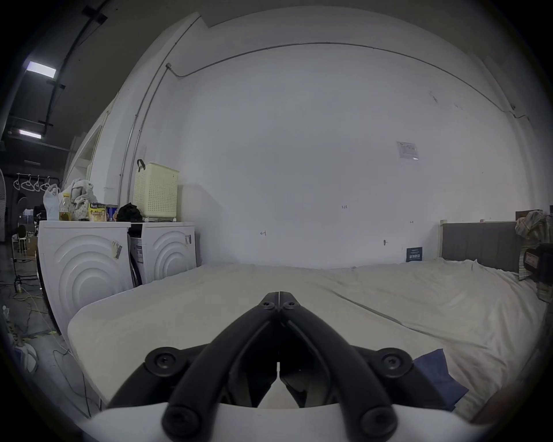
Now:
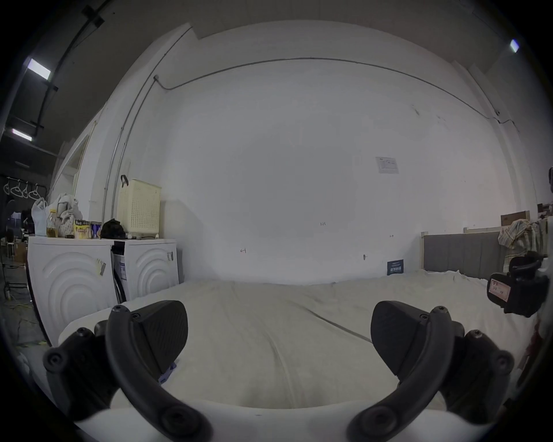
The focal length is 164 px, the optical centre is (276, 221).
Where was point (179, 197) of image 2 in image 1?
[197, 180]
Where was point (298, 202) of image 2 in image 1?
[319, 184]
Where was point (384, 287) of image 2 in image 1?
[405, 272]
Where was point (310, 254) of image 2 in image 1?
[330, 237]
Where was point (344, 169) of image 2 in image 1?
[365, 153]
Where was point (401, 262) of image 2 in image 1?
[420, 249]
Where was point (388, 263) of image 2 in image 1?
[408, 250]
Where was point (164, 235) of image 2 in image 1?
[181, 219]
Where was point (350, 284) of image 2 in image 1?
[371, 269]
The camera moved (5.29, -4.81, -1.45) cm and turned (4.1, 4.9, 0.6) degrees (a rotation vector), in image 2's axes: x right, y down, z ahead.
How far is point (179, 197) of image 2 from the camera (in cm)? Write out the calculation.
Match in image 1: (197, 180)
Lens distortion: too large to triangulate
Depth ≈ 143.3 cm
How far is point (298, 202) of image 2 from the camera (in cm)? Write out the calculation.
Match in image 1: (319, 184)
Lens distortion: small
Corrected for the turn = (319, 184) rotated by (-4.1, -4.9, -0.6) degrees = (304, 196)
Shift in x = 304 − 298 = 6 px, too small to triangulate
Depth ≈ 128.4 cm
